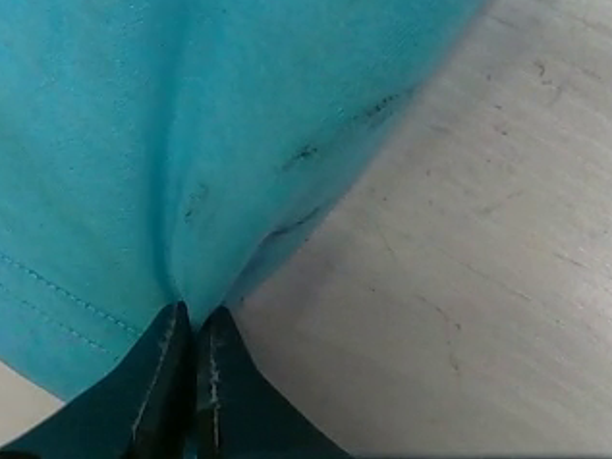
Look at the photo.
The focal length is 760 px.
What's the range from the camera to the surface at <240, 4>?
1) 23 centimeters
2) 40 centimeters
3) 13 centimeters
4) 71 centimeters
3) 13 centimeters

In this picture, how far from the camera is the surface at <282, 87>?
1) 26 centimeters
2) 18 centimeters
3) 13 centimeters
4) 38 centimeters
3) 13 centimeters

Distance of the surface at <6, 60> relative to the surface at <240, 4>? A rough figure will do.
5 centimeters

